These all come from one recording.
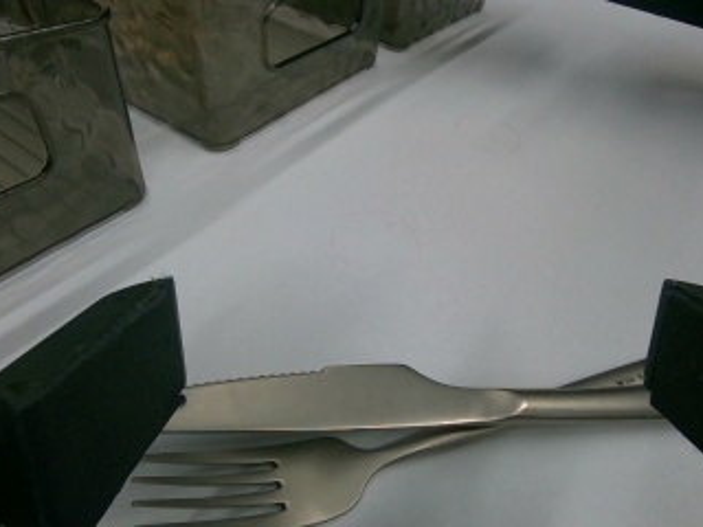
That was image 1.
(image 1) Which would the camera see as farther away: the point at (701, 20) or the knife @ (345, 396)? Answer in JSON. {"result": "point at (701, 20)"}
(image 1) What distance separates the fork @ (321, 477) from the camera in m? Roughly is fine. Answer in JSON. {"result_m": 0.14}
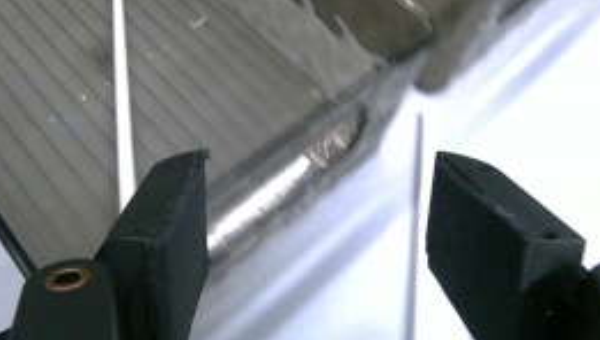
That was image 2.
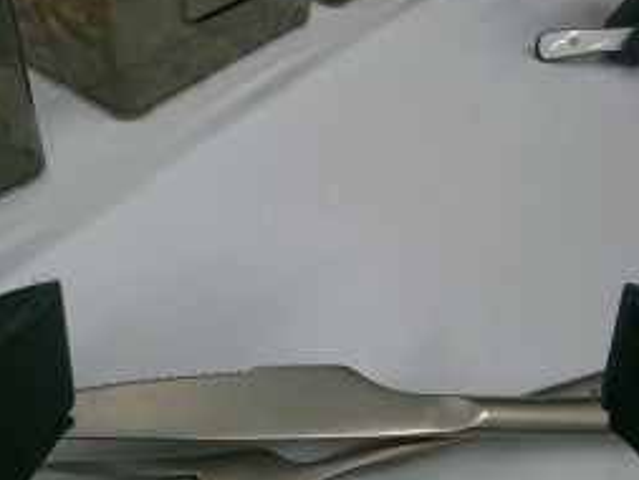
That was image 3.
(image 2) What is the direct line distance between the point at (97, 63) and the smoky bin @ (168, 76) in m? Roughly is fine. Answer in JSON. {"result_m": 0.04}
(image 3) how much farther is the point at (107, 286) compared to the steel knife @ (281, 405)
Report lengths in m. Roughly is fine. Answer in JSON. {"result_m": 0.04}
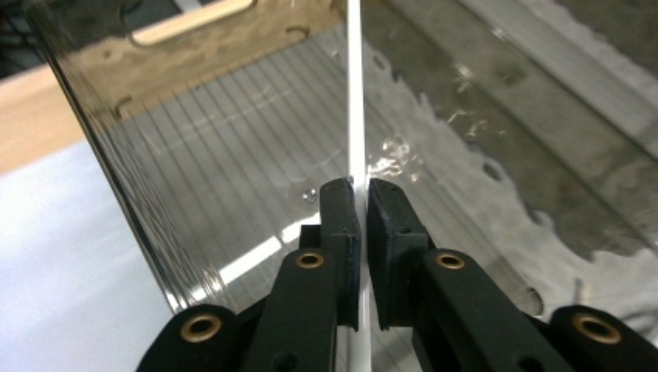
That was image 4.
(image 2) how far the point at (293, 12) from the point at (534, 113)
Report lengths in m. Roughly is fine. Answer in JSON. {"result_m": 0.14}
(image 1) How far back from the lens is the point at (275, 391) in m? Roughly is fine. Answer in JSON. {"result_m": 0.14}
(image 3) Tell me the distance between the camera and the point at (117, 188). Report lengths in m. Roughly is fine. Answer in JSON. {"result_m": 0.20}
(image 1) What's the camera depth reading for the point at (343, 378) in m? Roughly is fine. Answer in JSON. {"result_m": 0.14}
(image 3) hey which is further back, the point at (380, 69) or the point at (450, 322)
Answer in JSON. {"result": "point at (380, 69)"}
